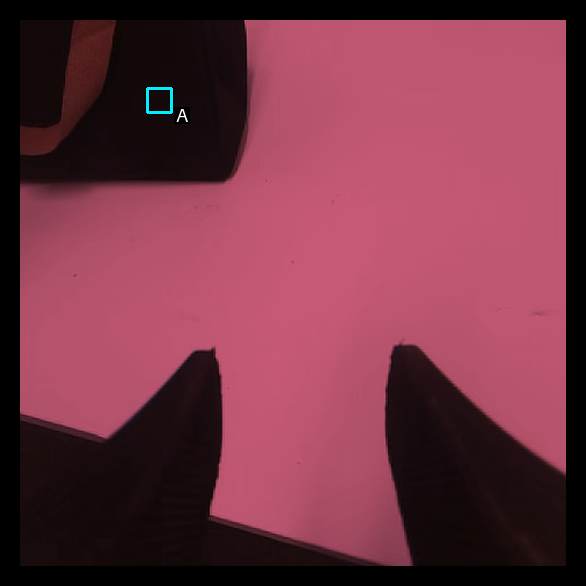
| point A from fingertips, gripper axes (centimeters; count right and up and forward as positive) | (-9.6, +2.1, +31.0) |
